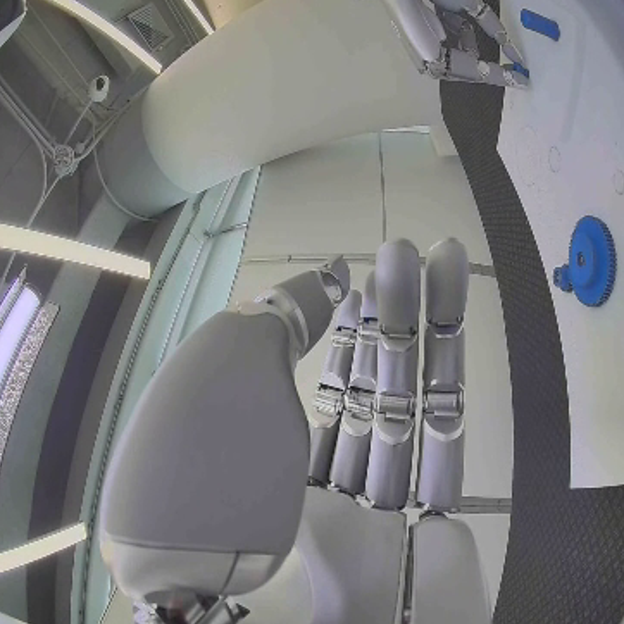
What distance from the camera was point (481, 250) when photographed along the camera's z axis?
3.471 feet

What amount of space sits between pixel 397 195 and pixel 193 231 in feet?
5.446

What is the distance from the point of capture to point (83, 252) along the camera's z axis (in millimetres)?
871

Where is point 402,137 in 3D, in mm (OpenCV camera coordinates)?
(696, -1063, 1569)

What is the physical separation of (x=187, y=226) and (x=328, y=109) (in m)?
1.416

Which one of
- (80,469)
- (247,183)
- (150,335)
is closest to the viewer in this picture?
(80,469)

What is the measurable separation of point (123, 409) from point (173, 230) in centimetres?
116.0

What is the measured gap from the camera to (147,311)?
144.4 cm

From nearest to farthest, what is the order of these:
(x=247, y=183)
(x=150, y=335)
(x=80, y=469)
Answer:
1. (x=80, y=469)
2. (x=150, y=335)
3. (x=247, y=183)

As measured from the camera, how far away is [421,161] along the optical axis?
1.416 meters

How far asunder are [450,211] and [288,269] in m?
0.973

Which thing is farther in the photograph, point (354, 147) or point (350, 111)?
point (354, 147)

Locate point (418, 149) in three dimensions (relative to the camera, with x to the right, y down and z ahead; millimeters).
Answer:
(763, -935, 1476)

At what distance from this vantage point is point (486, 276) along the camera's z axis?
1.017 m

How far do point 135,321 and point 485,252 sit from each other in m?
2.123

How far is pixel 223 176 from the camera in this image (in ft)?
4.660

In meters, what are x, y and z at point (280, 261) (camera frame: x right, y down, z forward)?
(-0.186, -0.244, 1.382)

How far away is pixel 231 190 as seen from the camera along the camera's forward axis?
220.3 centimetres

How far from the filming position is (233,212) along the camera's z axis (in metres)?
2.056

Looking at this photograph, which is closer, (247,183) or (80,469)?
(80,469)

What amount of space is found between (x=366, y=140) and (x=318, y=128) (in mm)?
690

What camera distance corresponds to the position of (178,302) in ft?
5.687

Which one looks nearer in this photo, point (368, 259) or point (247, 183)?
point (368, 259)
